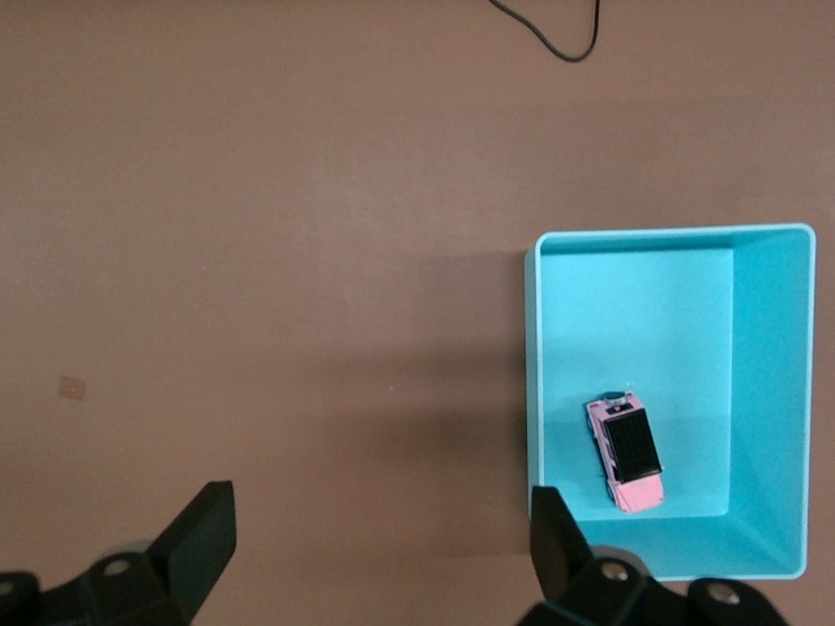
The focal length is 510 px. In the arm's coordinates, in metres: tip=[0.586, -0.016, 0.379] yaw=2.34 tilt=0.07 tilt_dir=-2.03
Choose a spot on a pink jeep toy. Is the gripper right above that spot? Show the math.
Pink jeep toy: at (624, 453)
Spot straight below the gripper: (416, 354)
Offset right in the picture ≈ 0.204 m
Offset up in the picture ≈ -0.094 m
Picture right, in the arm's axes = (cos(yaw), sin(yaw)) = (cos(2.34), sin(2.34)) = (-0.696, 0.718)
Picture up, in the arm's axes = (-sin(yaw), cos(yaw)) = (-0.718, -0.696)
Move = offset right × picture right + offset up × picture up = 0.204 × (-0.696, 0.718) + (-0.094) × (-0.718, -0.696) = (-0.074, 0.212) m
Goal = tip + move = (0.586, -0.016) + (-0.074, 0.212) = (0.512, 0.196) m
Length of the move = √((-0.074)² + 0.212²) = 0.225 m
Lined up (within 0.02 m)? 0.225 ≥ 0.02, so no
